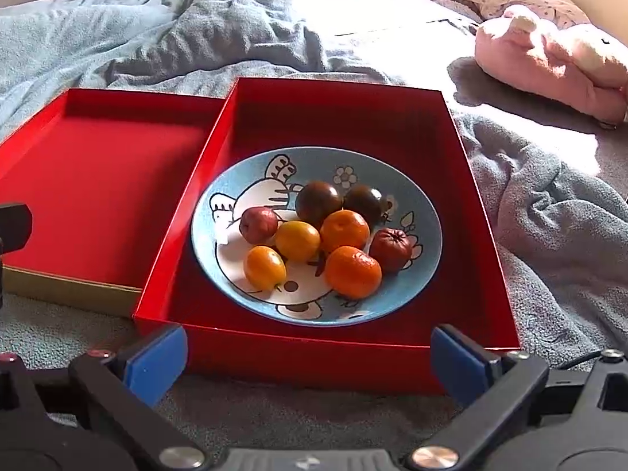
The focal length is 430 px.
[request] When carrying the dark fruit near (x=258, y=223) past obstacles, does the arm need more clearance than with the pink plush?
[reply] no
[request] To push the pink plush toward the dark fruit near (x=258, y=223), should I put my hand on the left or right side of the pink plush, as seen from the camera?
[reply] right
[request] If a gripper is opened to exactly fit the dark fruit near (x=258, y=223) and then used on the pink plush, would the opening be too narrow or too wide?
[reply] too narrow
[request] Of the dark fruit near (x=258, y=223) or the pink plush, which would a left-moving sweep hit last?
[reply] the dark fruit
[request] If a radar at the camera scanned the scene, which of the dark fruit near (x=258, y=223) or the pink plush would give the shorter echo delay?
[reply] the dark fruit
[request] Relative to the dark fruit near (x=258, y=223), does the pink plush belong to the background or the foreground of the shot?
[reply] the background
